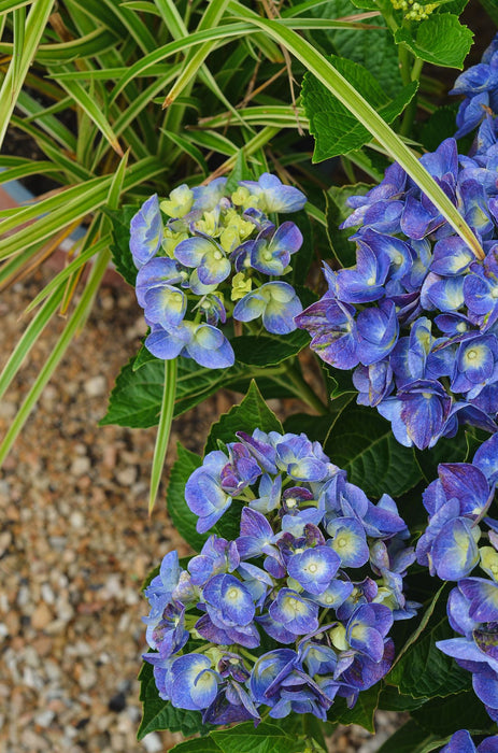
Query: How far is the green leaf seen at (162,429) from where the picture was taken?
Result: 0.633 metres
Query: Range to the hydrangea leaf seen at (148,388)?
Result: 0.659 metres
